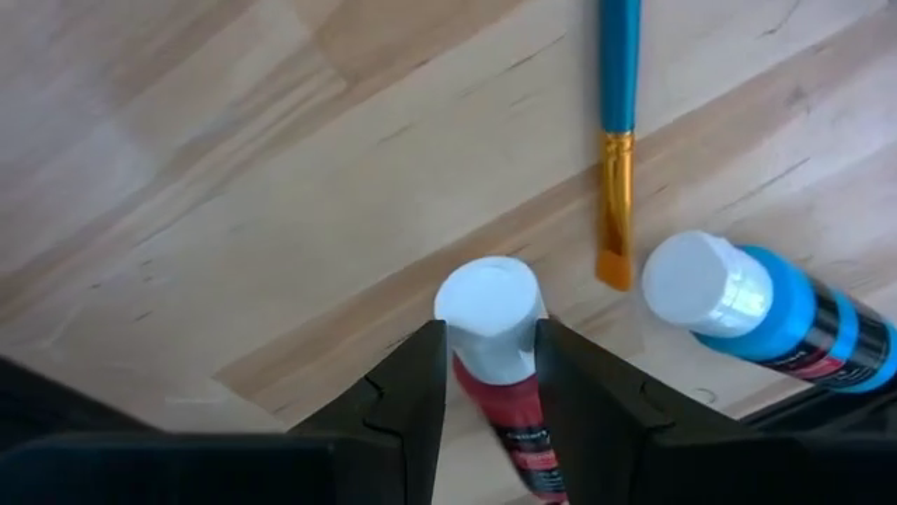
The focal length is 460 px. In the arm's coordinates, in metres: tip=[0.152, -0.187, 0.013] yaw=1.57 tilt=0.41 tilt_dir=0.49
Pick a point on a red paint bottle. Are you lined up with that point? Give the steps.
Red paint bottle: pixel (498, 365)
Going straight down, the gripper lands at: (494, 335)
Offset right in the image ≈ 0.000 m
Offset up in the image ≈ -0.005 m
Image right, in the arm's axes = (cos(yaw), sin(yaw)) = (cos(1.57), sin(1.57)) = (0.001, 1.000)
Image up, in the arm's axes = (-sin(yaw), cos(yaw)) = (-1.000, 0.001)
Move = offset right * image right + offset up * image up = 0.000 * (0.001, 1.000) + (-0.005) * (-1.000, 0.001) = (0.005, 0.000) m
Target = tip + move = (0.152, -0.187) + (0.005, 0.000) = (0.157, -0.187) m
Length of the move = sqrt(0.005^2 + 0.000^2) = 0.005 m
Lined up (within 0.02 m)? 0.005 < 0.02, so yes
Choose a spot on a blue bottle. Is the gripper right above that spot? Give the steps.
Blue bottle: pixel (764, 316)
Going straight down, the gripper lands at: (494, 335)
Offset right in the image ≈ 0.076 m
Offset up in the image ≈ -0.007 m (measured in the arm's xy plane; from this camera angle, the point appears above the landing spot)
Image right, in the arm's axes = (cos(yaw), sin(yaw)) = (cos(1.57), sin(1.57)) = (0.001, 1.000)
Image up, in the arm's axes = (-sin(yaw), cos(yaw)) = (-1.000, 0.001)
Move = offset right * image right + offset up * image up = 0.076 * (0.001, 1.000) + (-0.007) * (-1.000, 0.001) = (0.007, 0.076) m
Target = tip + move = (0.152, -0.187) + (0.007, 0.076) = (0.159, -0.111) m
Length of the move = sqrt(0.007^2 + 0.076^2) = 0.076 m
Lined up (within 0.02 m)? 0.076 >= 0.02, so no
